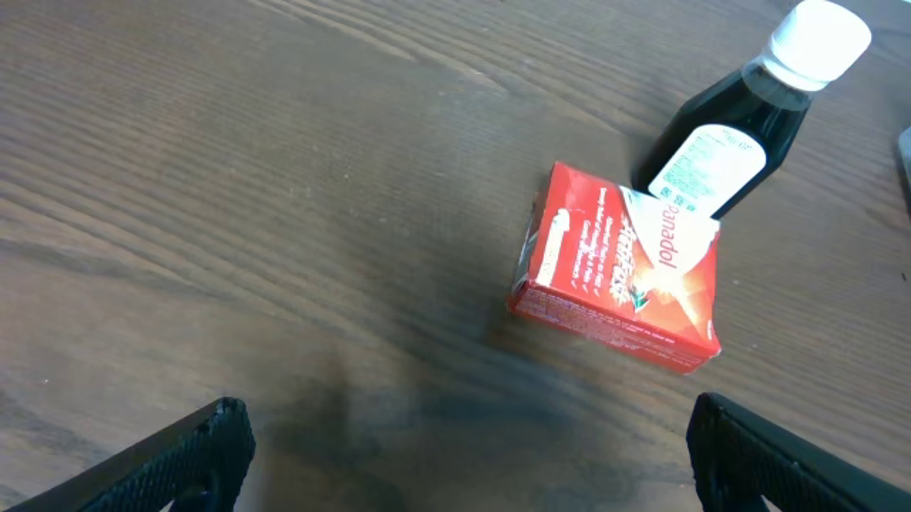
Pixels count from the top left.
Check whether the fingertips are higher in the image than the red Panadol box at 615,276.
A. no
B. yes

A

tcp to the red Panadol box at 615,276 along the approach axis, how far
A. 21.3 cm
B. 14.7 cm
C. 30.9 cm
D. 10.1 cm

D

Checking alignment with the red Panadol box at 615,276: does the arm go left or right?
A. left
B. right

B

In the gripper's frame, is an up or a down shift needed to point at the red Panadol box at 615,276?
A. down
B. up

A

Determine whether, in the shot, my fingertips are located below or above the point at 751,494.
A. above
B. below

A

